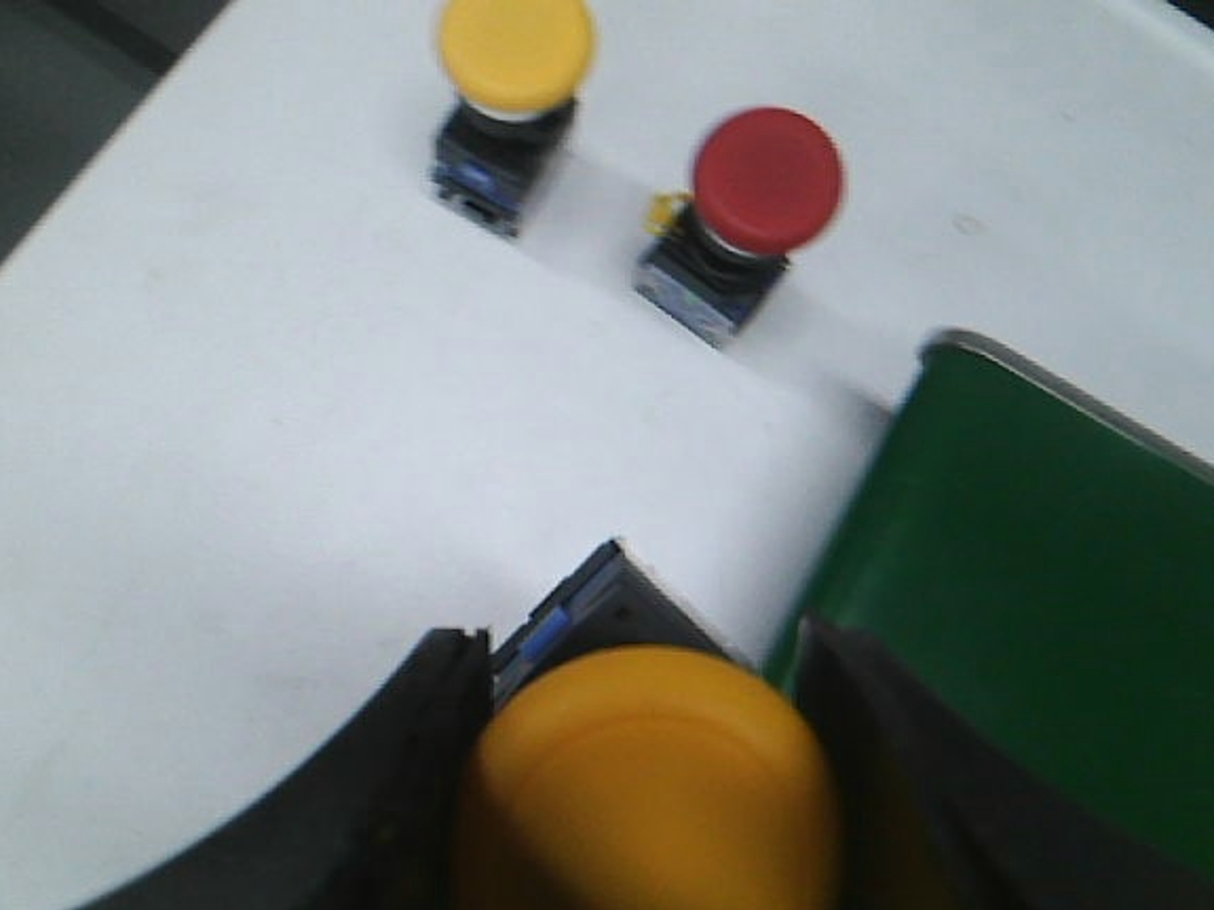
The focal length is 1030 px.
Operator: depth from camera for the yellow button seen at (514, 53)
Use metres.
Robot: around 0.246 m
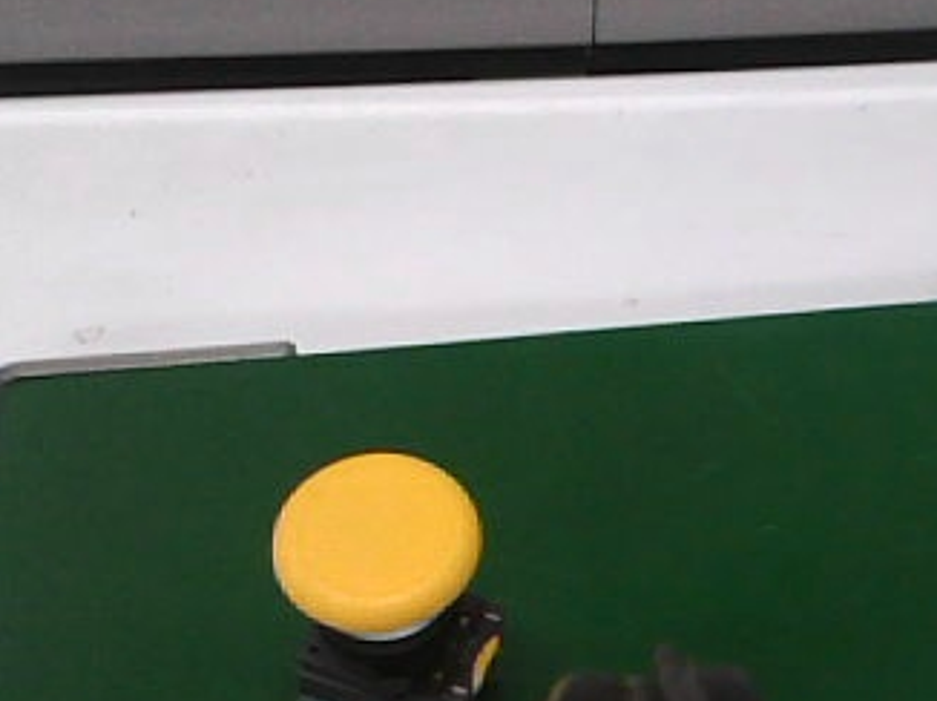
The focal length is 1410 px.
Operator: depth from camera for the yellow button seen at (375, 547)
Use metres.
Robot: around 0.267 m
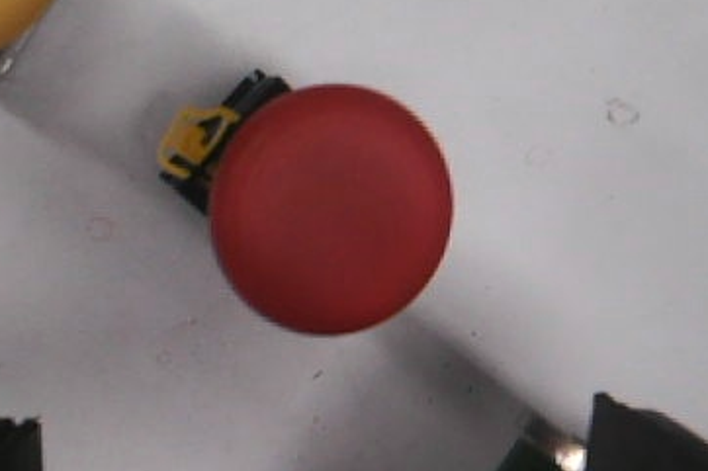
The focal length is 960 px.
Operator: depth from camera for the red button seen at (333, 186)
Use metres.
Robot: around 0.145 m
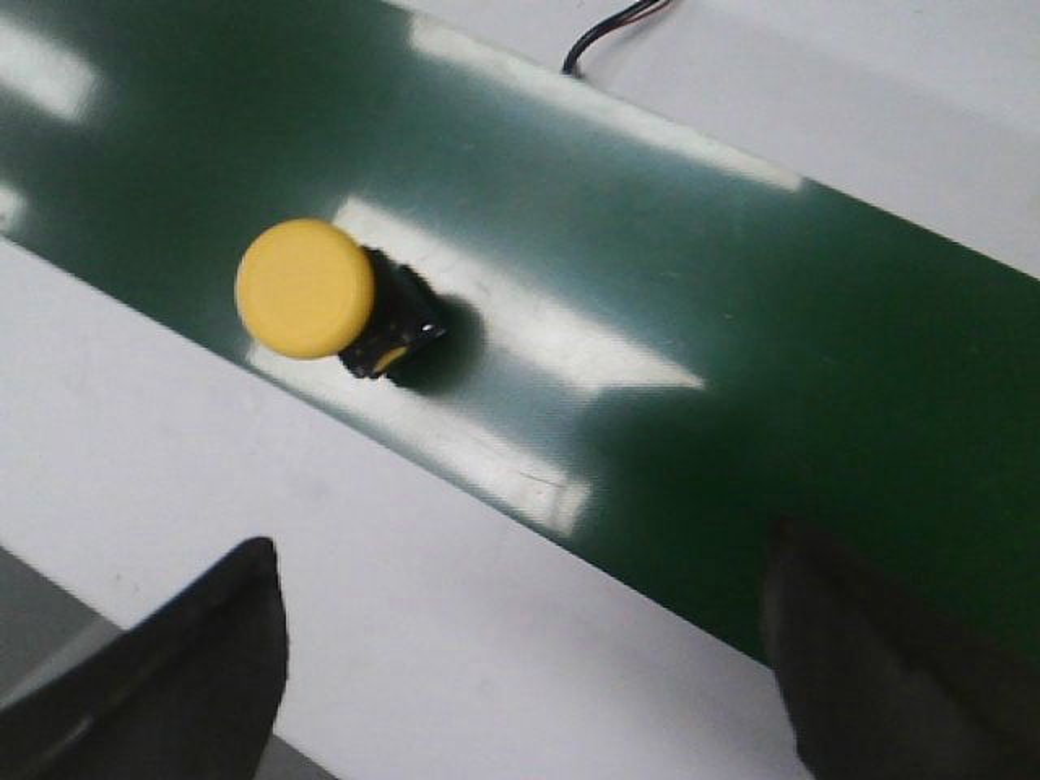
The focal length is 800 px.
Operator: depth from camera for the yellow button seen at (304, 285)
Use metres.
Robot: around 0.197 m
